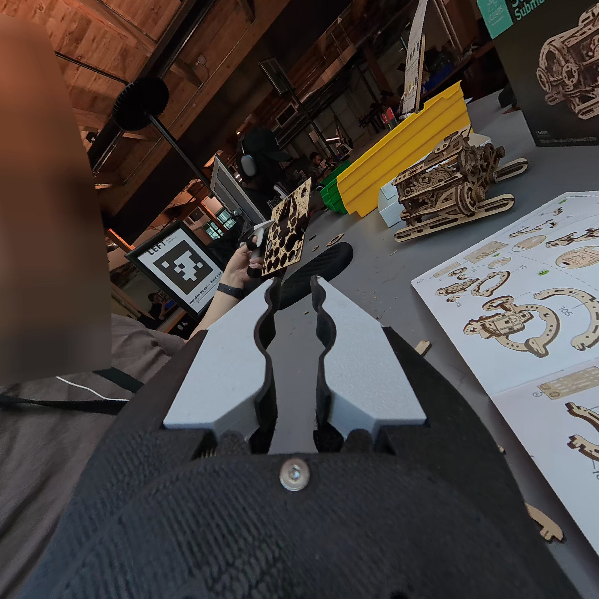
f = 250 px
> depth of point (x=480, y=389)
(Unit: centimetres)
14.4 cm.
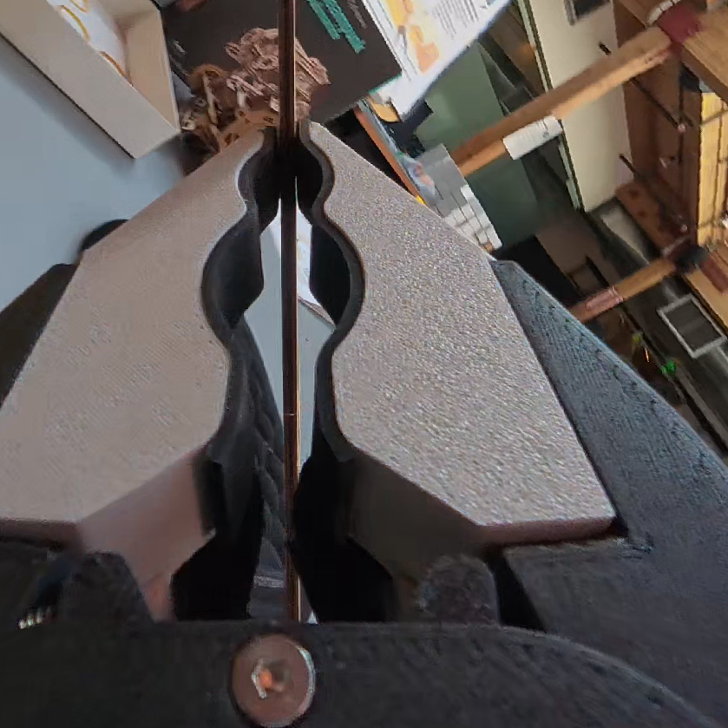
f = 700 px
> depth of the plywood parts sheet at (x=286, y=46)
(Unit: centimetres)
12.9 cm.
